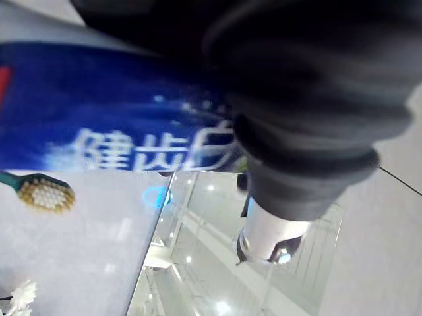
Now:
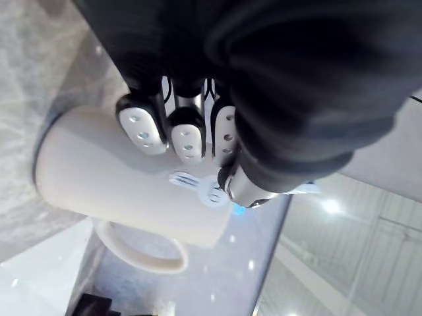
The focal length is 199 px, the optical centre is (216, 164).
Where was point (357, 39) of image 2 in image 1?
on the gripper
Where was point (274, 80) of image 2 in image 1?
on the gripper
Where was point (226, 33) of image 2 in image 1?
on the gripper
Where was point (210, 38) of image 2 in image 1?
on the gripper
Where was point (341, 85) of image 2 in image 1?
on the gripper
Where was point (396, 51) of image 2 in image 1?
on the gripper
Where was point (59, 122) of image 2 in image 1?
out of view
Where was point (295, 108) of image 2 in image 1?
on the gripper
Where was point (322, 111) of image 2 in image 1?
on the gripper
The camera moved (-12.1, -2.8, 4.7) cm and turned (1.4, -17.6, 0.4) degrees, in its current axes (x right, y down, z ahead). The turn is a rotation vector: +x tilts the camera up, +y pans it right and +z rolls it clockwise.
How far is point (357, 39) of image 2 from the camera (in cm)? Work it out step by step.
Same point in image 1: it moves with the camera, so can't triangulate
Depth by eye: about 4.2 cm
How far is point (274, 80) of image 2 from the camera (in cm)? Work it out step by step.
Same point in image 1: it moves with the camera, so can't triangulate
Depth by eye: about 5.6 cm
